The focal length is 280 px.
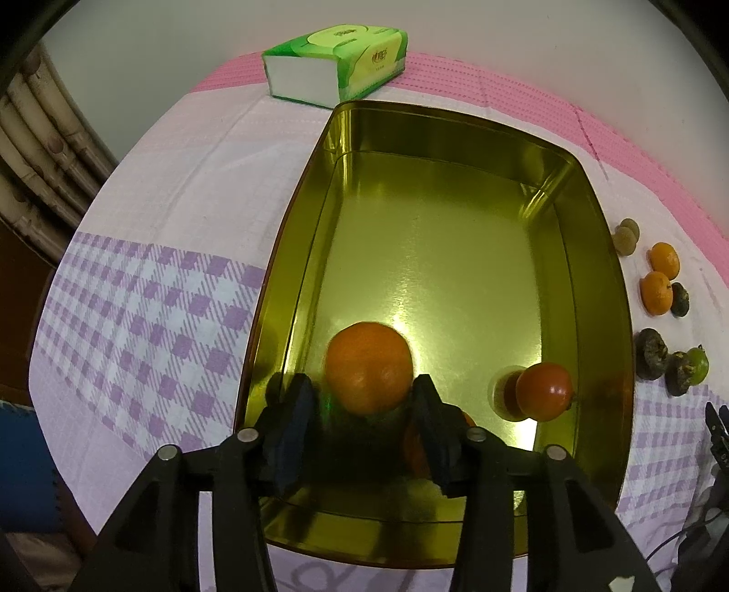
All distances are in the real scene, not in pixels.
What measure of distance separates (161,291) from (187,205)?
0.072 m

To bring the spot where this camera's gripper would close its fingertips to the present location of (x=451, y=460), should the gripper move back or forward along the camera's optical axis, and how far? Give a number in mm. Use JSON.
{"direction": "back", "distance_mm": 63}

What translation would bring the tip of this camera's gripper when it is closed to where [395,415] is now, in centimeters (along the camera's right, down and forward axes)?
(1.6, 1.6, -0.1)

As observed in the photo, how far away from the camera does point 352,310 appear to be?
14.6cm

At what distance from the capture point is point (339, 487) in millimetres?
118

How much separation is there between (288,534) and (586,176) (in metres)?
0.280

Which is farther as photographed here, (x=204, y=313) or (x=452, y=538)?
(x=204, y=313)

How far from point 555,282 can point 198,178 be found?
0.280 metres

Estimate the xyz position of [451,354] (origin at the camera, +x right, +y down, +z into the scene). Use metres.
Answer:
(0.046, 0.022, 0.139)

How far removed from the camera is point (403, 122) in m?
0.153

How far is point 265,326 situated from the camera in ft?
0.334

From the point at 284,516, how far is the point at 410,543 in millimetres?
67

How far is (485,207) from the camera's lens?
16.8 centimetres

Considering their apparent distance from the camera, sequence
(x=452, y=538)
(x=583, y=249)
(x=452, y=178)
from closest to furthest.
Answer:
(x=452, y=538), (x=583, y=249), (x=452, y=178)

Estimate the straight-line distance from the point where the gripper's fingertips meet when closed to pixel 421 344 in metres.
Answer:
0.036

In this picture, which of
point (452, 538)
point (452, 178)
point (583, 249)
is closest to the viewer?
point (452, 538)

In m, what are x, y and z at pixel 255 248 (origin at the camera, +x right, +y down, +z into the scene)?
(-0.066, -0.038, 0.160)

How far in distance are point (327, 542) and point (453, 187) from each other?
0.750 feet

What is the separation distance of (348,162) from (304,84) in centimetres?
11.8

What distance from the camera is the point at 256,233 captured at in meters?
0.164

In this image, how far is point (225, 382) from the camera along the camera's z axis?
13.5 cm

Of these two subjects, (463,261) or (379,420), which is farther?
(463,261)

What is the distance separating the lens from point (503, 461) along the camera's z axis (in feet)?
0.201

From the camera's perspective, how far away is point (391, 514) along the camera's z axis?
0.113 meters

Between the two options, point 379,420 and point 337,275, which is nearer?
point 379,420

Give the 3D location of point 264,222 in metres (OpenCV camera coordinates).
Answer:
(-0.063, -0.058, 0.167)

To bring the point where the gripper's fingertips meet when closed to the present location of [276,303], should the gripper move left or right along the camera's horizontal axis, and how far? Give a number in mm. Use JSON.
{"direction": "left", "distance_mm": 35}
